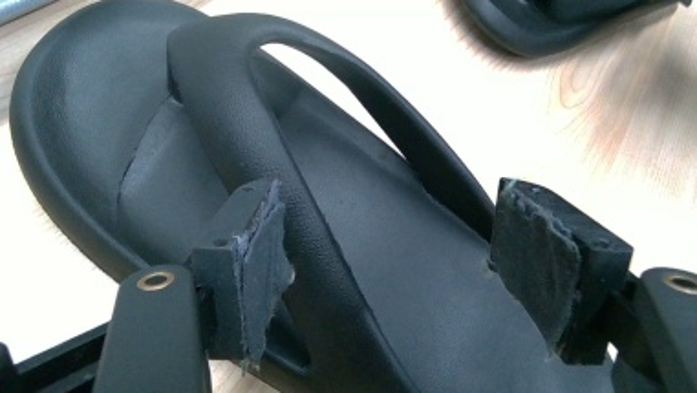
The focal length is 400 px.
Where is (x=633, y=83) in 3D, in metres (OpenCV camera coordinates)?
(0.218, -0.087, 0.302)

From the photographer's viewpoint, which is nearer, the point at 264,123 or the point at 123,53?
the point at 264,123

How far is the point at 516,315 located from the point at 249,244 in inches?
5.30

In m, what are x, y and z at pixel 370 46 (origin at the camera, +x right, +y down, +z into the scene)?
(0.013, -0.089, 0.237)

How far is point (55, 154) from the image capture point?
0.14 meters

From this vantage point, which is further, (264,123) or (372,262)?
(372,262)

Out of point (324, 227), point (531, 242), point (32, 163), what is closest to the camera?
point (531, 242)

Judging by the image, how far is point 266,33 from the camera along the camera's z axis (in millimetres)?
139

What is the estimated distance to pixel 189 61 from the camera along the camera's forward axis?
133 millimetres

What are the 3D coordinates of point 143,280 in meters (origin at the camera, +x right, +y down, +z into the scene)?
(-0.036, 0.015, 0.069)

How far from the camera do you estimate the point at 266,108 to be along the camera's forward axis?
4.95 inches

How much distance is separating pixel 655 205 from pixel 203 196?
0.27m

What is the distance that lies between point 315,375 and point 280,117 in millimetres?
106

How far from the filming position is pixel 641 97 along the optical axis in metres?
0.30

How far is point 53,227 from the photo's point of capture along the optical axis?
0.492 feet

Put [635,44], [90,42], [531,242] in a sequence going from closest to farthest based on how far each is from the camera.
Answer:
[531,242], [90,42], [635,44]

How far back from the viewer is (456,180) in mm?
163

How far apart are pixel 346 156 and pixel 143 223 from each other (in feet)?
0.28

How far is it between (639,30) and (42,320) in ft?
1.47

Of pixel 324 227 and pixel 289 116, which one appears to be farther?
pixel 289 116

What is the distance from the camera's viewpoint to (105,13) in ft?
0.57

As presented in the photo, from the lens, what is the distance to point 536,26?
0.27 meters

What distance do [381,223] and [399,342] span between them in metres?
0.05
